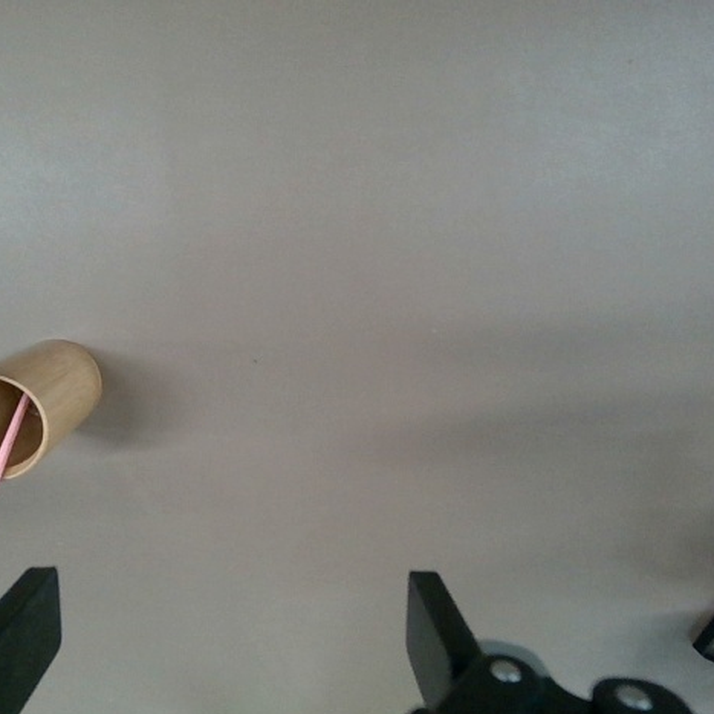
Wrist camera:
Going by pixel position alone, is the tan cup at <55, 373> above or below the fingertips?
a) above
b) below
a) above
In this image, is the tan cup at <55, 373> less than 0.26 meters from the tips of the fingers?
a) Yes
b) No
b) No
